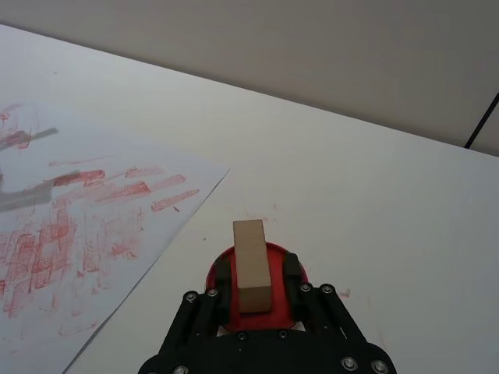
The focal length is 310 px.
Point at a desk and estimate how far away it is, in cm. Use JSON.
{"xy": [375, 202], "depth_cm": 25.5}
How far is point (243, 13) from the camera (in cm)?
35.7
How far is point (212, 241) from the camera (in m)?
0.22
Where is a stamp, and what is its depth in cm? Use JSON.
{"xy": [252, 264], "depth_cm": 15.5}
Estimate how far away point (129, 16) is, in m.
0.42
